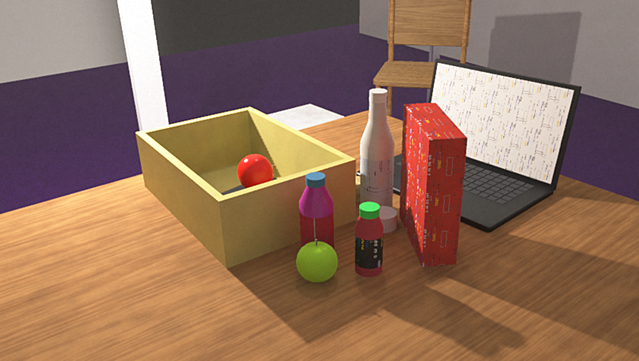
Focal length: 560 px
The z-distance from the camera to the box at 432,182 is 32.4 inches.
Looking at the laptop at 503,138 and point 372,151, the one further back is the laptop at 503,138.
Measured point to point, point 359,135 and the laptop at 503,138 are 15.0 inches apart.
In this photo, of the bottle at 316,211 and point 526,162, the one closer to the camera is the bottle at 316,211.
Point 359,119 lies at roughly 60.0 inches from the camera.
The depth of point 118,287 is 33.7 inches.
Point 552,217 sits 39.9 inches from the camera.
